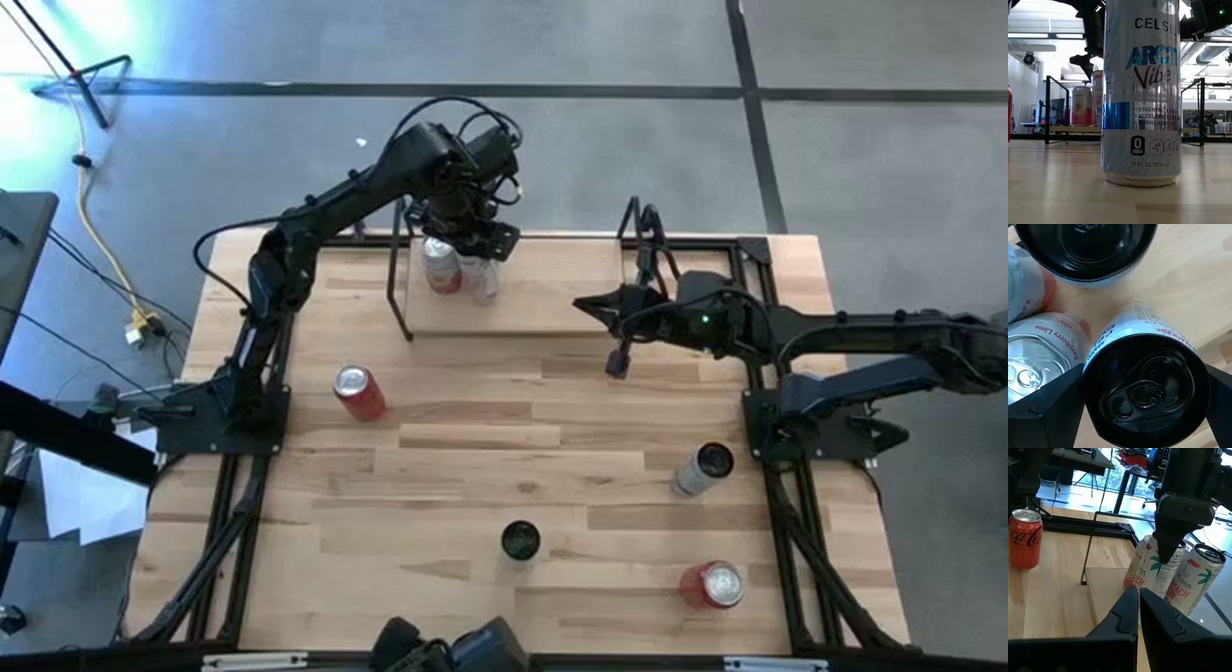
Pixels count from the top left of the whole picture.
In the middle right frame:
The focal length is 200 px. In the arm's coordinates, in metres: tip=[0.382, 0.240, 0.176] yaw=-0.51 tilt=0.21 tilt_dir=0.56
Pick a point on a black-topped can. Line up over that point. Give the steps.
Black-topped can: pixel (1142, 389)
Going straight down, the gripper lands at: (1142, 373)
Gap right in the image: about -0.005 m
Gap up in the image: about 0.002 m
Image right, in the arm's axes = (cos(yaw), sin(yaw)) = (cos(-0.51), sin(-0.51)) = (0.873, -0.488)
Image up, in the arm's axes = (-sin(yaw), cos(yaw)) = (0.488, 0.873)
Move = gap right * image right + gap up * image up = -0.005 * (0.873, -0.488) + 0.002 * (0.488, 0.873) = (-0.003, 0.004) m
New position = tip + move = (0.382, 0.240) + (-0.003, 0.004) = (0.379, 0.244) m
Length of the move = sqrt((-0.003)^2 + 0.004^2) = 0.005 m
Already lined up (within 0.02 m)? 0.005 < 0.02, so yes
